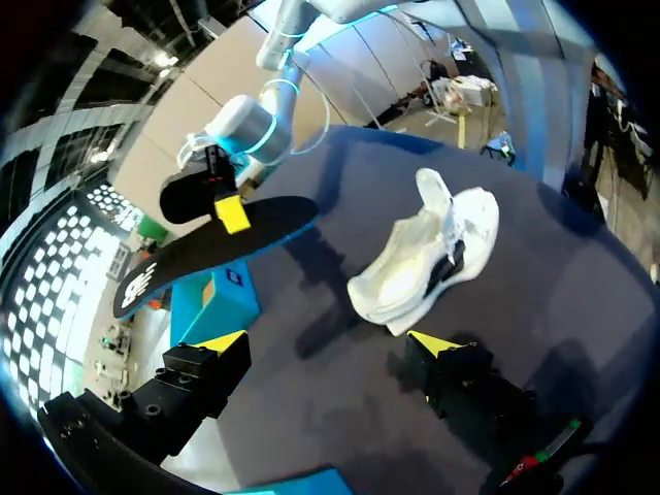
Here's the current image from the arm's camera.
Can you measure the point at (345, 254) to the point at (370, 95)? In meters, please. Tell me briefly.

A string stretched from the point at (345, 254) to the point at (370, 95) would measure 2.306 m.

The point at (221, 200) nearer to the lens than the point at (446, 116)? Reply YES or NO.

YES

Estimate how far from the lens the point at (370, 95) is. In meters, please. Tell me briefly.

The point at (370, 95) has a depth from the camera of 1.918 m.

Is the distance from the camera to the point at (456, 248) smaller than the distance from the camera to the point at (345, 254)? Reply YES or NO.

YES

